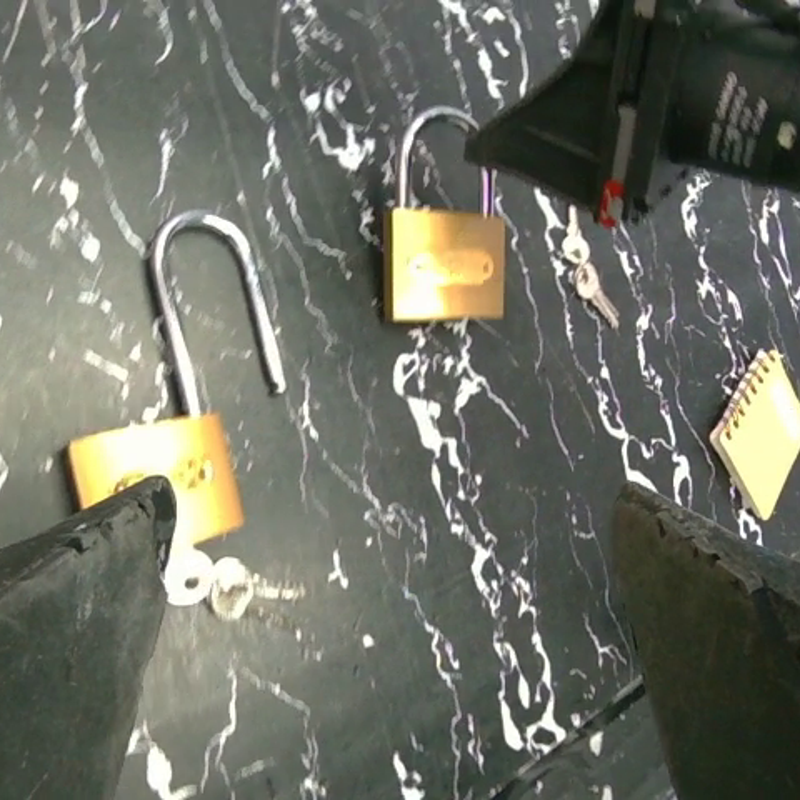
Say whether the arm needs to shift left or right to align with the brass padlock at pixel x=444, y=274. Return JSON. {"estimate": "right"}
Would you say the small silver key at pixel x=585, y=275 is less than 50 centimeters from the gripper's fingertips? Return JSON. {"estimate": true}
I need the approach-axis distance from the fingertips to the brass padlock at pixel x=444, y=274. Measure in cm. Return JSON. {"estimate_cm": 18.9}
